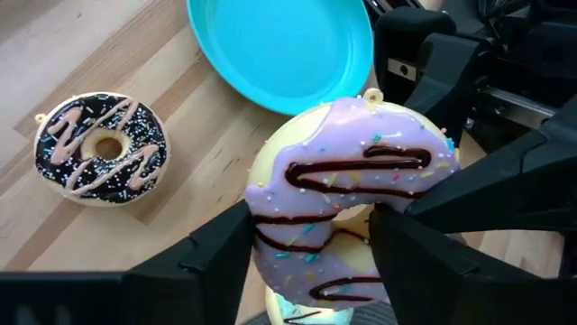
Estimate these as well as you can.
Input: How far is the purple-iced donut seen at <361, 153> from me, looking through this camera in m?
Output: 0.087m
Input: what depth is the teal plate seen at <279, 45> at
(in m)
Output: 0.297m
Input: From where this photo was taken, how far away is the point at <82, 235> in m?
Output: 0.209m
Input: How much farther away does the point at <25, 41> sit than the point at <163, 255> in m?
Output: 0.146m
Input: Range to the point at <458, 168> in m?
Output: 0.096m
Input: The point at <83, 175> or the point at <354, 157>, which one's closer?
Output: the point at <354, 157>
